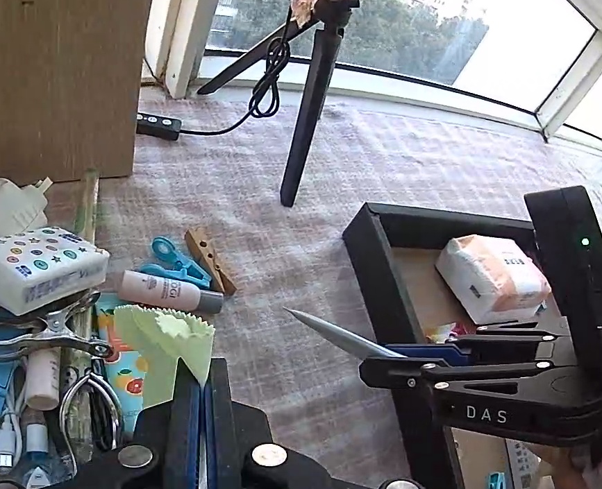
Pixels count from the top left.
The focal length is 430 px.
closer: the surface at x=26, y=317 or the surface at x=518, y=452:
the surface at x=26, y=317
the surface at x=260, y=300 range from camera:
31.7 cm
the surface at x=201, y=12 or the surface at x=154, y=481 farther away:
the surface at x=201, y=12
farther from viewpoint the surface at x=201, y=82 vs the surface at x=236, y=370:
the surface at x=201, y=82
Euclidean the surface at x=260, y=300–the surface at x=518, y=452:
27.8 cm
